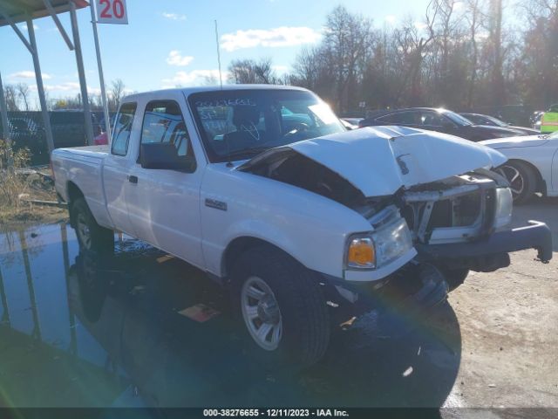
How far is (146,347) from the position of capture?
3.63m

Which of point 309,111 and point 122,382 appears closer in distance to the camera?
point 122,382

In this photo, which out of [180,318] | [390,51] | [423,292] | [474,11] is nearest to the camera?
[423,292]

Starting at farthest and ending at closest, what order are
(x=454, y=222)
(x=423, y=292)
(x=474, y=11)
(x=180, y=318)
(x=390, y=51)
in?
(x=390, y=51), (x=474, y=11), (x=180, y=318), (x=454, y=222), (x=423, y=292)

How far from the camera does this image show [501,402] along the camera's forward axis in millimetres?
2824

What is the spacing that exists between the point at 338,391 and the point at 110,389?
1577 millimetres

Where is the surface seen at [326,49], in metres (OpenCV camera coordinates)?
(5.77, -19.42, 54.34)

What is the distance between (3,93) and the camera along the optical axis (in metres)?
10.7

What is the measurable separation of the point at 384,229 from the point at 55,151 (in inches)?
218

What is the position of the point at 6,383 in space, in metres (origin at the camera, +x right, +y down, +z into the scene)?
(-1.98, 1.26, 3.25)

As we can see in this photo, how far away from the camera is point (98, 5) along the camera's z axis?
30.5ft

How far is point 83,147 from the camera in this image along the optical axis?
679cm

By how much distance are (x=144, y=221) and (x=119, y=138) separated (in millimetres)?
1090

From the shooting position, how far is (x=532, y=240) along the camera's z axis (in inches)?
127

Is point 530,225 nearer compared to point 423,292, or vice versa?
point 423,292

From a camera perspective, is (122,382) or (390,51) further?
(390,51)

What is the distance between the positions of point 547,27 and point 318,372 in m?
49.1

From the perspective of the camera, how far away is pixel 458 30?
46.3m

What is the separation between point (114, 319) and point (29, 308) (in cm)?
103

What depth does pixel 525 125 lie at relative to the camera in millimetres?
28719

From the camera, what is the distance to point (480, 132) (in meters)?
11.9

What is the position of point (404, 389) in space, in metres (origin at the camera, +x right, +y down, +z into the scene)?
(0.84, 1.20, 2.99)

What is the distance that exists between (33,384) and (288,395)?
1840 mm
